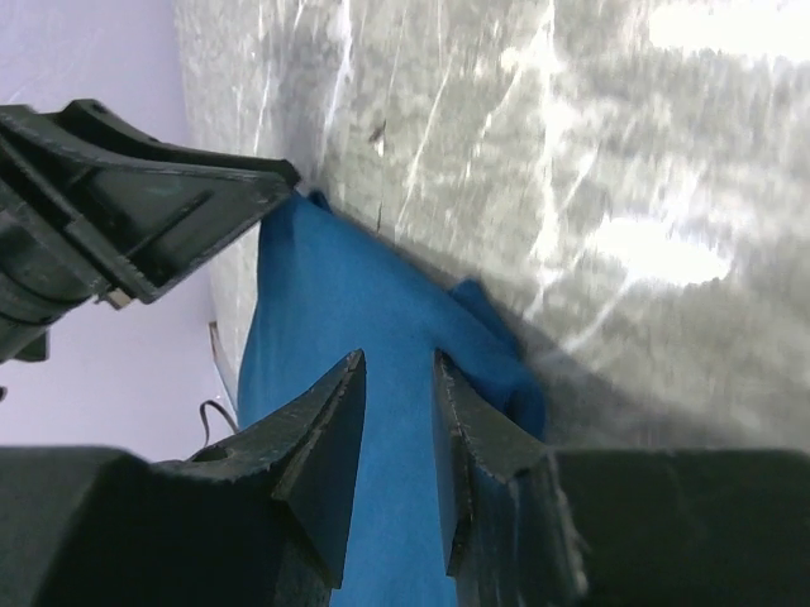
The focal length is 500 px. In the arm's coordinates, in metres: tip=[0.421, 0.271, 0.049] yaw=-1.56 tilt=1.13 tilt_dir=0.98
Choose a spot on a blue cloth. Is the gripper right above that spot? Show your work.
Blue cloth: at (338, 294)
Where the gripper would land: (475, 343)
Error right in the picture ≈ -0.079 m
Error up in the picture ≈ -0.003 m
Picture right, in the arm's axes = (cos(yaw), sin(yaw)) = (cos(-1.56), sin(-1.56)) = (0.011, -1.000)
Picture up, in the arm's axes = (-sin(yaw), cos(yaw)) = (1.000, 0.011)
Move = error right × picture right + error up × picture up = -0.079 × (0.011, -1.000) + (-0.003) × (1.000, 0.011) = (-0.004, 0.079) m
New position = tip + move = (0.421, 0.271) + (-0.004, 0.079) = (0.417, 0.350) m
Distance to move = √((-0.004)² + 0.079²) = 0.079 m
Lined up (within 0.02 m)? 0.079 ≥ 0.02, so no
